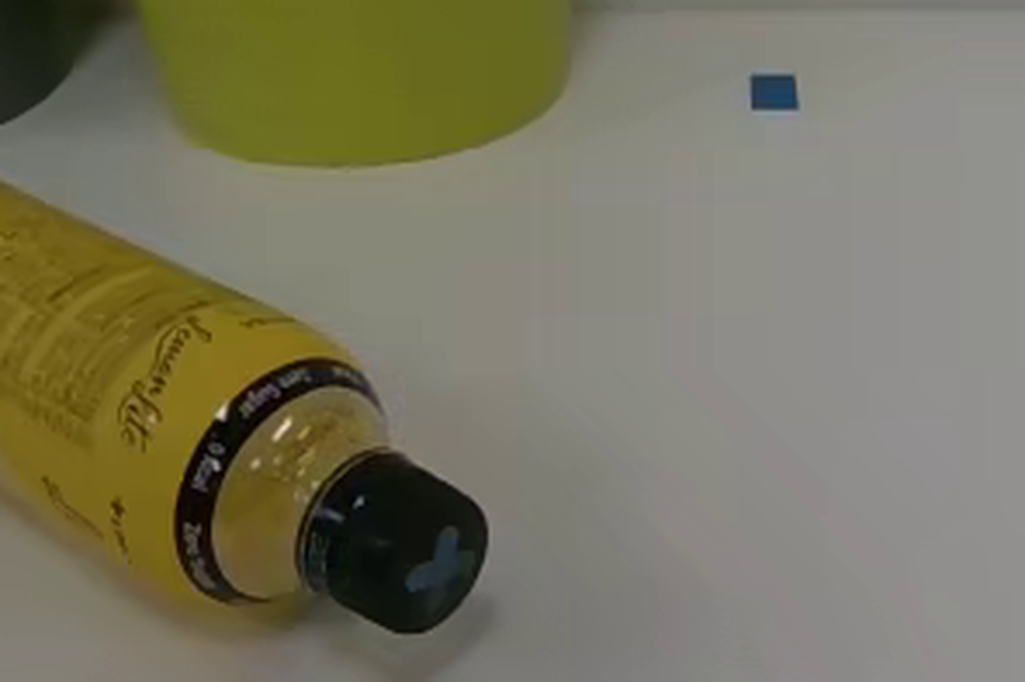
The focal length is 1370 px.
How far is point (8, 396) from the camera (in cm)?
29.1
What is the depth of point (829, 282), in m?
0.425
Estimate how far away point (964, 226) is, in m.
0.455
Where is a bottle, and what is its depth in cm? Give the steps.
Position in the image: (178, 427)
Edge pixels: (82, 535), (209, 282)
Size in pixels = sqrt((209 - 82)^2 + (535 - 282)^2) = 283 px
Real size ≈ 6.0 cm
Depth = focal length * real size / size in pixels = 1370 * 6.0 / 283 = 29.0 cm
